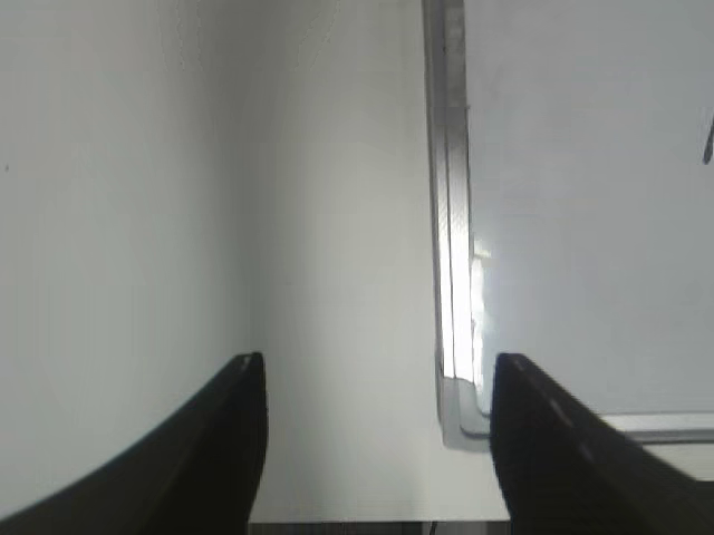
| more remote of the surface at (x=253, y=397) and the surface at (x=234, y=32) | The surface at (x=234, y=32) |
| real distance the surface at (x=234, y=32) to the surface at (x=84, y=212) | 0.129 m |
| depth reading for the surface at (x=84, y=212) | 0.307 m |
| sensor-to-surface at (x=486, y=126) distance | 0.283 m |
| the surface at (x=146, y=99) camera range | 0.292 m |
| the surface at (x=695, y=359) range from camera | 0.307 m |
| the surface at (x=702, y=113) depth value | 0.276 m |
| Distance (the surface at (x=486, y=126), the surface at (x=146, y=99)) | 0.179 m |
